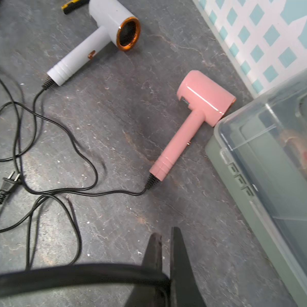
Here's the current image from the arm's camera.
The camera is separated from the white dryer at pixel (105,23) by 388 millimeters.
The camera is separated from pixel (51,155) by 371 millimeters.
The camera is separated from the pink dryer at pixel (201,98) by 351 millimeters.
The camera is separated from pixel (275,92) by 191 millimeters.
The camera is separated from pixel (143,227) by 347 millimeters.
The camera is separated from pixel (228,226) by 353 millimeters.
